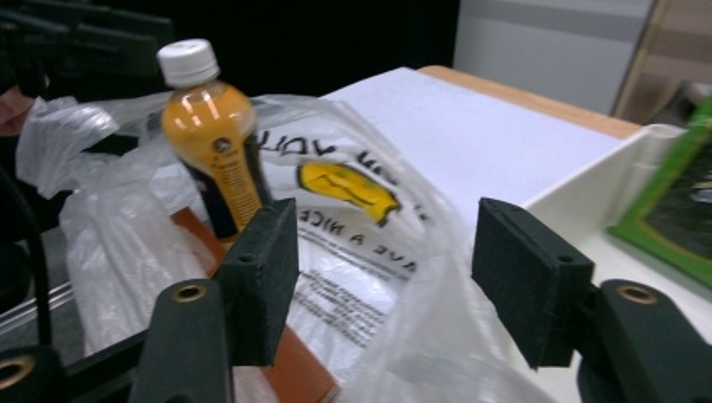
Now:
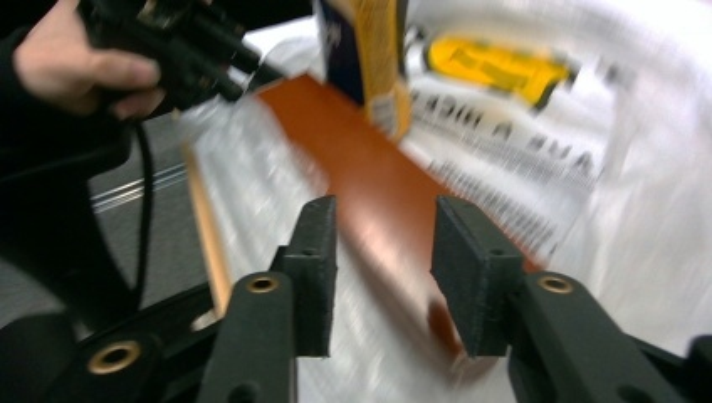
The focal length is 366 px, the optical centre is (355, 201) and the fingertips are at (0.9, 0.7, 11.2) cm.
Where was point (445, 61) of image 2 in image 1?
[314, 182]
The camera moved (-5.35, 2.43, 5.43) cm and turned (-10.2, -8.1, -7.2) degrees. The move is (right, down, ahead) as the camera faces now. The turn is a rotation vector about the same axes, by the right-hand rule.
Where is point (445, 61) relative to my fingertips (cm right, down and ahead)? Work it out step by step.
Same point in image 1: (314, 182)
Lens distortion: small
Corrected for the turn = (314, 182) rotated by (10.2, 8.1, 7.2) degrees = (372, 114)
Shift in x = 372 - 445 = -73 px
Pixels from centre = 372 - 355 = 17 px
Depth = (focal length · move right - pixels from centre · move ahead) / shift = (366 · (-5.35) - 17 · 5.43) / (-73) = (-1958.1 - 92.31) / (-73) = -2050.41 / (-73) = 28.1 cm
Right of the camera = (x - centre x) · depth / focal length = (445 - 355) · 28.1 / 366 = 6.9 cm
Down from the camera = (y - centre y) · depth / focal length = (61 - 201) · 28.1 / 366 = -10.7 cm
Offset = (right, down, depth) - fingertips = (6.9, -10.7, 28.1) - (0.9, 0.7, 11.2) = (6.0, -11.4, 16.9) cm
Between the fingers? no
